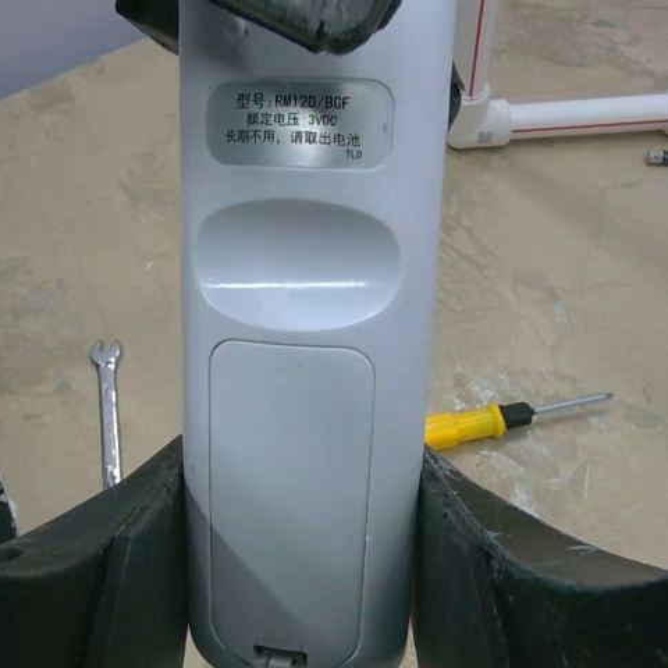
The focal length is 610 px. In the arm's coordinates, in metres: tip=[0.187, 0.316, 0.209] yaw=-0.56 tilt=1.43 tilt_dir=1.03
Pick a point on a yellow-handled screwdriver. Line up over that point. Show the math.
Yellow-handled screwdriver: pixel (451, 427)
Where the gripper would land: (301, 449)
Gap right in the picture ≈ 0.060 m
Gap up in the picture ≈ 0.088 m
Picture right, in the arm's axes = (cos(yaw), sin(yaw)) = (cos(-0.56), sin(-0.56)) = (0.847, -0.531)
Picture up, in the arm's axes = (-sin(yaw), cos(yaw)) = (0.531, 0.847)
Move = gap right * picture right + gap up * picture up = 0.060 * (0.847, -0.531) + 0.088 * (0.531, 0.847) = (0.098, 0.043) m
Goal = tip + move = (0.187, 0.316) + (0.098, 0.043) = (0.285, 0.359) m
Distance to move = sqrt(0.098^2 + 0.043^2) = 0.107 m
Lined up before the move (within 0.02 m)? 0.107 >= 0.02, so no
